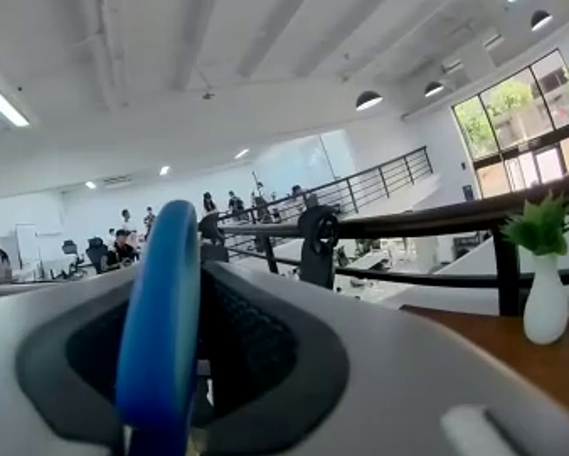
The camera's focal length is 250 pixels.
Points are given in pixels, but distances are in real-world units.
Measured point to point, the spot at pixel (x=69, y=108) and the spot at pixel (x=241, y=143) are 3.50 m apart.
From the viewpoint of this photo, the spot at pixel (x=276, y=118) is 5.36 m away.
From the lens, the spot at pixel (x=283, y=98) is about 5.34 m away.
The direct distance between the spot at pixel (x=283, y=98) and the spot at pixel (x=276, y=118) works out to 0.52 m.
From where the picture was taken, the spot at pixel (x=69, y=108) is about 3.04 m away.
